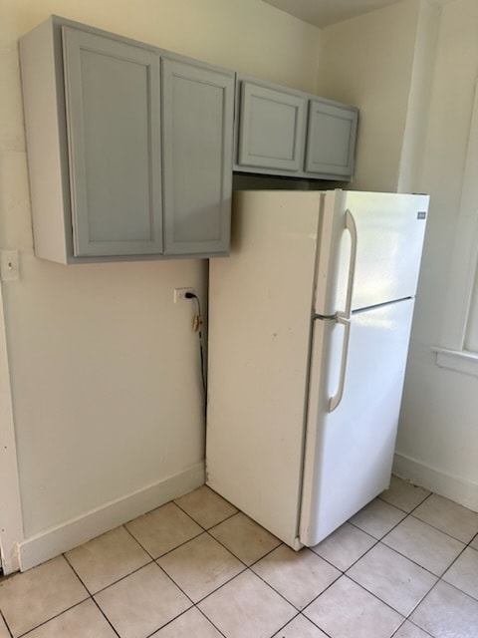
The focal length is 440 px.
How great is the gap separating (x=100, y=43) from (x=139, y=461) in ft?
5.85

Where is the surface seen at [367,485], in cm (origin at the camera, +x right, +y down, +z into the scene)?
(66, 85, 224)

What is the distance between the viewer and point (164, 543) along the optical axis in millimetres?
2057

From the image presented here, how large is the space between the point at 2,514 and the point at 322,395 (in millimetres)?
1392

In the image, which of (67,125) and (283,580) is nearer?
(67,125)

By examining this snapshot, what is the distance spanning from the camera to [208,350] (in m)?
2.30

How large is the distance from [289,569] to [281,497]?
0.96ft

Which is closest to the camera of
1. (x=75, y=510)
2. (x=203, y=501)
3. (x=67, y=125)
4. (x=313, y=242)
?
(x=67, y=125)

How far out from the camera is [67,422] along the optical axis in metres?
1.90

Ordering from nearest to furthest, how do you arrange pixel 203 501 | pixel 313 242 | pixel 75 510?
pixel 313 242 < pixel 75 510 < pixel 203 501

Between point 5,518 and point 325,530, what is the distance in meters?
1.38

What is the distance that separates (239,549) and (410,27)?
2605 millimetres

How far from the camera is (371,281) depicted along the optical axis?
1870 millimetres

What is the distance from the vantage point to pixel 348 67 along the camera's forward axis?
7.86 ft

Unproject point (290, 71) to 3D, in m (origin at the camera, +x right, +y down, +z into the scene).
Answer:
(0.28, -1.35, 2.39)

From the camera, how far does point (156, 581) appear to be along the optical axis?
6.05 ft

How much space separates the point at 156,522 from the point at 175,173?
1.66 m

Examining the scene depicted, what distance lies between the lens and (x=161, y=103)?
158cm

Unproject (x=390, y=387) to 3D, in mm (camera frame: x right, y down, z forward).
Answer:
(758, 340, 2191)

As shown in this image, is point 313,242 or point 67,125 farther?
point 313,242

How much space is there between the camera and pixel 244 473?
2223 mm

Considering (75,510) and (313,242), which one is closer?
(313,242)

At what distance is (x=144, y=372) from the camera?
2125mm
